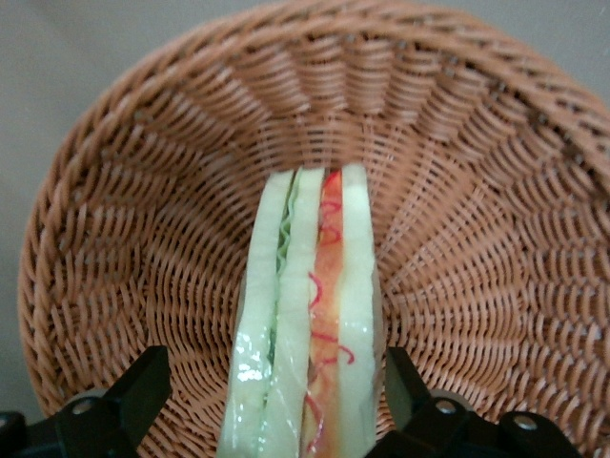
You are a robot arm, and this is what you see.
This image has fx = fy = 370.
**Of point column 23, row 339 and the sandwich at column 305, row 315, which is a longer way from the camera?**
Point column 23, row 339.

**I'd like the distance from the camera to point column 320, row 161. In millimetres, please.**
185 mm.

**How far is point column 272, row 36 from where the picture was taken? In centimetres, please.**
13.9 cm.

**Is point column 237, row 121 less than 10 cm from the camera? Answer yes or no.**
No.

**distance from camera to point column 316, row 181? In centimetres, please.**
16.9 cm.

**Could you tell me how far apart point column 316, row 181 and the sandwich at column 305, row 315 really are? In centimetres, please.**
6.4 cm.

